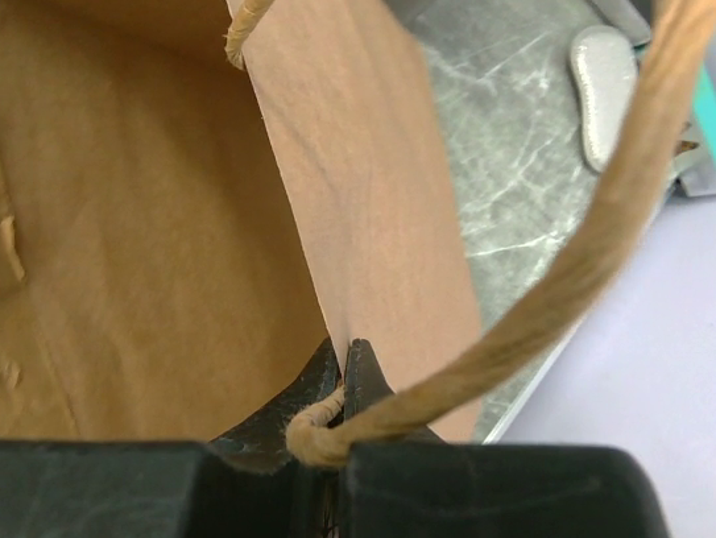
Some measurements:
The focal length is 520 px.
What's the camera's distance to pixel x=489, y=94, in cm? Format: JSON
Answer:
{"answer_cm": 51.5}
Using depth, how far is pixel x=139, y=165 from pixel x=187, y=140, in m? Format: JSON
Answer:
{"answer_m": 0.038}
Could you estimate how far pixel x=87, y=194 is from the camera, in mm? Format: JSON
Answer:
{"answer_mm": 257}
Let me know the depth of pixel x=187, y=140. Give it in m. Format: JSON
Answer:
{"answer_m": 0.310}
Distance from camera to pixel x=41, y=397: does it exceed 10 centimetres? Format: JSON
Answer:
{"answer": true}
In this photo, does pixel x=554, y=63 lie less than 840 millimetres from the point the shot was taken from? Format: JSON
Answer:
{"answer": true}
